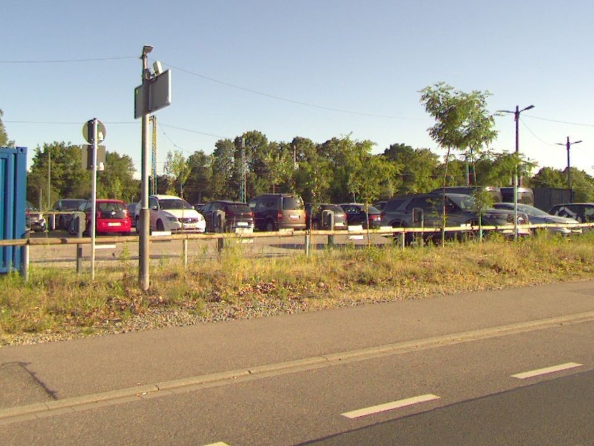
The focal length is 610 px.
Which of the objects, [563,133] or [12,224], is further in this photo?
[563,133]

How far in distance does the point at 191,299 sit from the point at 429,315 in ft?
11.2

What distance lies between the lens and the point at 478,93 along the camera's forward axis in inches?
639

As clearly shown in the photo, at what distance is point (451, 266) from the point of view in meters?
12.9

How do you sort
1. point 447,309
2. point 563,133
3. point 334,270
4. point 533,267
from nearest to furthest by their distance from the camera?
point 447,309, point 334,270, point 533,267, point 563,133

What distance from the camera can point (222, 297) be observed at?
924 centimetres

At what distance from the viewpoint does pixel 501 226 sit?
18.2 meters

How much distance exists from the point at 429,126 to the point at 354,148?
472 centimetres

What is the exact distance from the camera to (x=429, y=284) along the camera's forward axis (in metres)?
11.4

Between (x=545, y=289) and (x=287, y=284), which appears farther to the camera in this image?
(x=545, y=289)

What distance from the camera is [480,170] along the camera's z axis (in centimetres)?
1603

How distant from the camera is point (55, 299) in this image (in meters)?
8.45

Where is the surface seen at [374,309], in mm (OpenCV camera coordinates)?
(1101, 1205, 9314)

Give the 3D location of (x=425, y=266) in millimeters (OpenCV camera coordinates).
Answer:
(2468, 816, 12533)

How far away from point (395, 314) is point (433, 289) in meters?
2.38

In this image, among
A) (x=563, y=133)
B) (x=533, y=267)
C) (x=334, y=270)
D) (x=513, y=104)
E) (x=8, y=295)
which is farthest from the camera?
(x=563, y=133)

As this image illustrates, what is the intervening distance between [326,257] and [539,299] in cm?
366

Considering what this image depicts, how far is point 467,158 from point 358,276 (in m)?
6.92

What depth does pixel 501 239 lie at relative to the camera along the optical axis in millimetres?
14995

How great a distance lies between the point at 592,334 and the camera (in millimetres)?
8094

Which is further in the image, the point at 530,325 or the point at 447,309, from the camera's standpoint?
the point at 447,309

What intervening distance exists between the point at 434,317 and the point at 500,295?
101 inches

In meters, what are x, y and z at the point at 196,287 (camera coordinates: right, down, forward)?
(-1.59, 0.98, 9.54)
